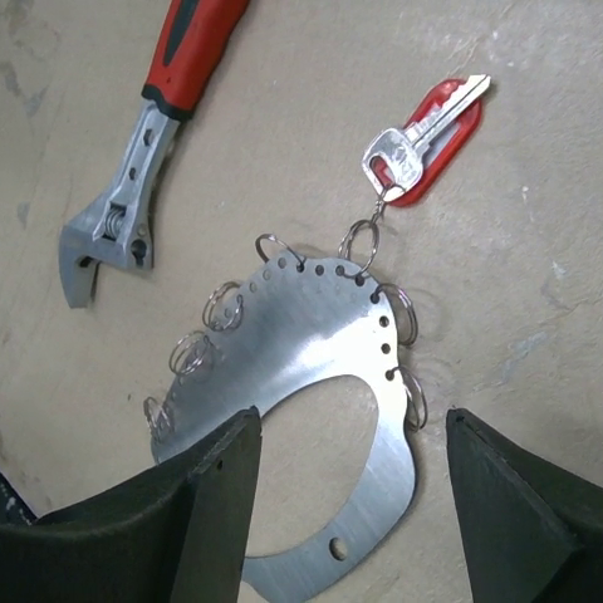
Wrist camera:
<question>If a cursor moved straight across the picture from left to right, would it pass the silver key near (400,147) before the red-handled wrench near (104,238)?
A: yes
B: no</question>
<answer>B</answer>
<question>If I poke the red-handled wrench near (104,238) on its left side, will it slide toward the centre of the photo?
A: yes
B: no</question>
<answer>A</answer>
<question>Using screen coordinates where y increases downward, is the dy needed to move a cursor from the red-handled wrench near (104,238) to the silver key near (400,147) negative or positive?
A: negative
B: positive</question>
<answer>A</answer>
